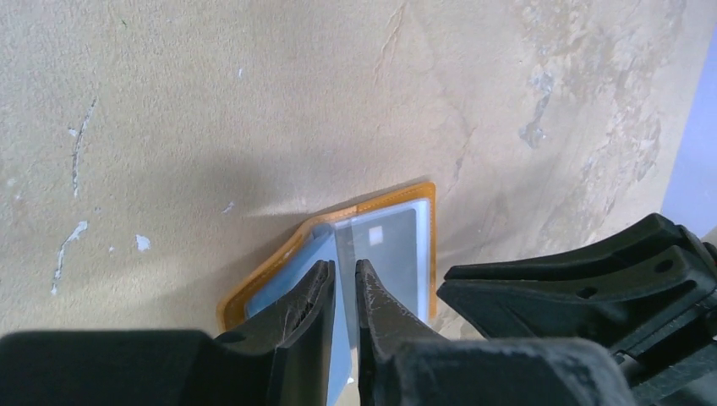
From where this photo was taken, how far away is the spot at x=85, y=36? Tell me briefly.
About 12.1 cm from the camera.
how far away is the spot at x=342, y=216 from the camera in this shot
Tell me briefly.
20.1 cm, roughly.
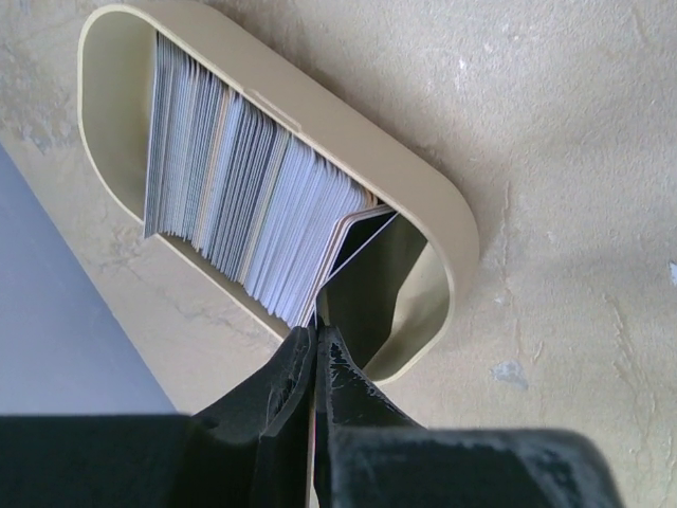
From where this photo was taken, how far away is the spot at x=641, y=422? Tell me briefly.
About 19.0 cm from the camera.
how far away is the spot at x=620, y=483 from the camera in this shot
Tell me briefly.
21.1 cm, roughly.
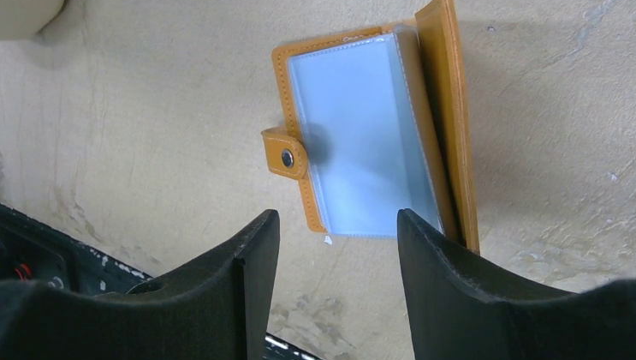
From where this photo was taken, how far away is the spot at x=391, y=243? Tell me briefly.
About 20.4 cm from the camera.
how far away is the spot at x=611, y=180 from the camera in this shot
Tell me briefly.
14.6 cm, roughly.
